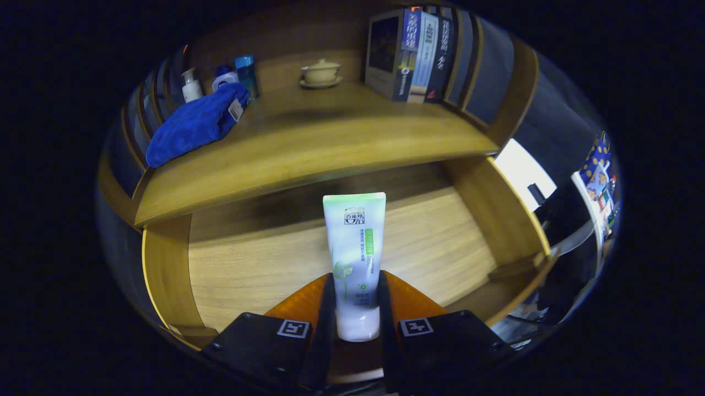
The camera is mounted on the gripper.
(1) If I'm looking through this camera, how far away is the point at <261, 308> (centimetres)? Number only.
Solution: 23.6
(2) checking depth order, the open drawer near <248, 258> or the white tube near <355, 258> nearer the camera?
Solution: white tube
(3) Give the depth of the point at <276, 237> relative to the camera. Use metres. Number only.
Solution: 0.305
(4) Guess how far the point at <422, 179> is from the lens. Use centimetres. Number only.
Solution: 37.3
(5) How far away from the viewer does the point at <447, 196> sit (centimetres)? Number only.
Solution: 35.6
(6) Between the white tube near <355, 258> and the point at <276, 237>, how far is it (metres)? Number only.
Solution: 0.243
